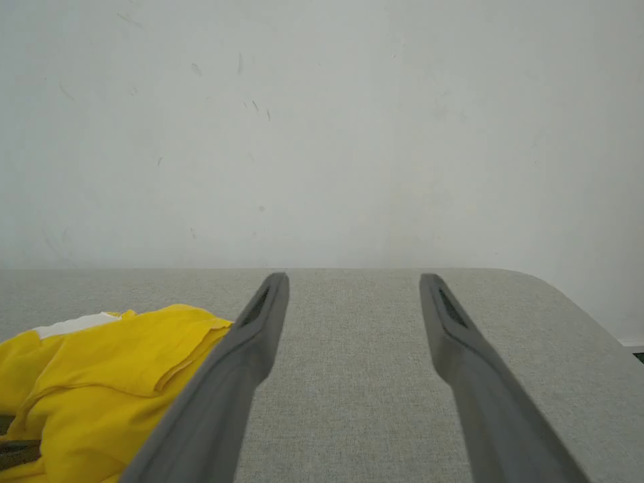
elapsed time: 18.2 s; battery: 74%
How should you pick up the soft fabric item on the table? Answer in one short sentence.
Pinch a raised fold gently between the fingers and lift it slowly.
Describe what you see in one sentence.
A crumpled yellow fabric item with a bit of white lies at the left of a grey tabletop, in front of a scuffed pale wall, with two dark gripper fingers in the foreground.
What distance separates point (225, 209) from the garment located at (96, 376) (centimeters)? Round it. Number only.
41
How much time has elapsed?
18.2 seconds
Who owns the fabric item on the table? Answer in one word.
Unknown
